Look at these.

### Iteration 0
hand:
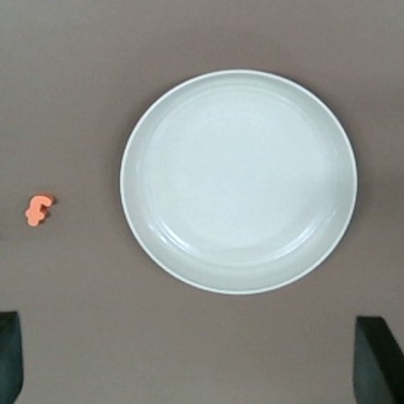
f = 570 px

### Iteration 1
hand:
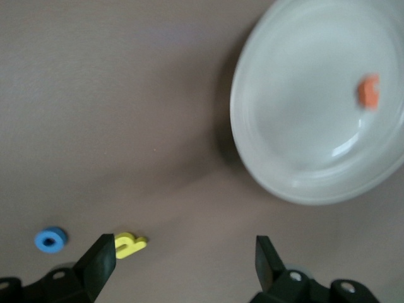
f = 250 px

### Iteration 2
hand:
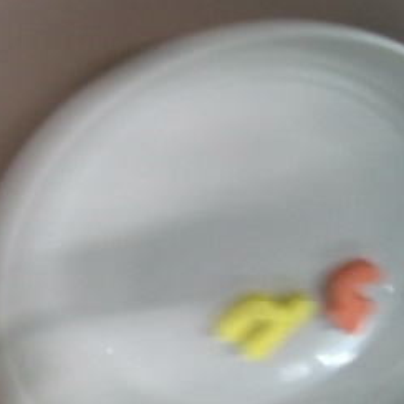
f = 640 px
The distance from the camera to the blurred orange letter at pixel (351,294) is 0.25 metres.
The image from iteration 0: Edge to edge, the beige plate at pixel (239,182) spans 0.20 metres.
